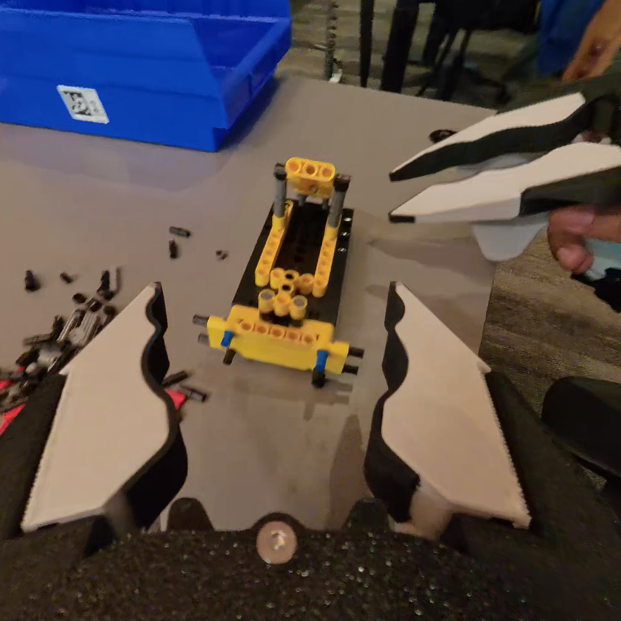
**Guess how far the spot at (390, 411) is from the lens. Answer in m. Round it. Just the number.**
0.08

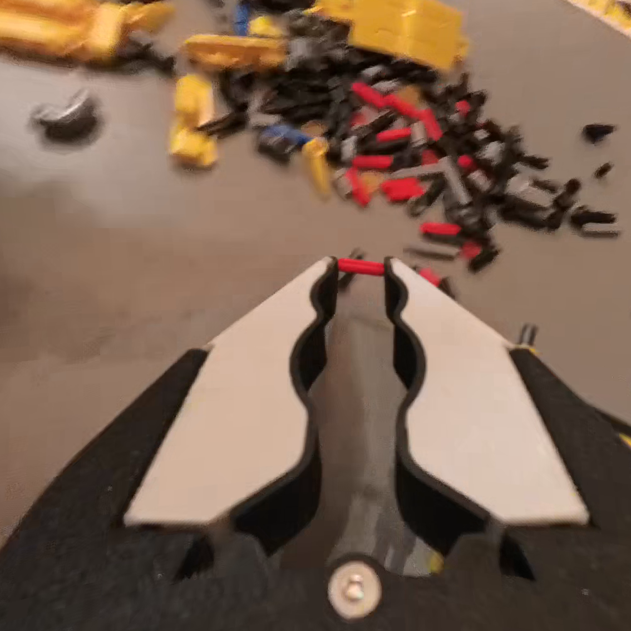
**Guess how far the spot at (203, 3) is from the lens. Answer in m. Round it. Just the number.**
0.19

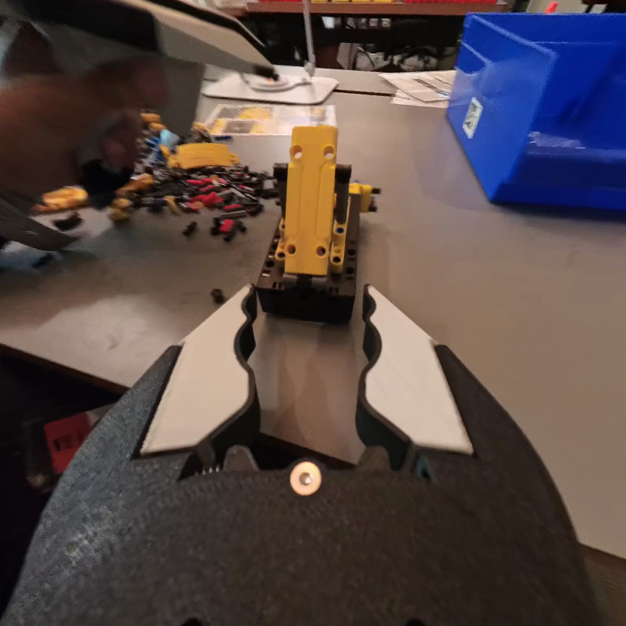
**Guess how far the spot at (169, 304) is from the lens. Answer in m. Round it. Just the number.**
0.18

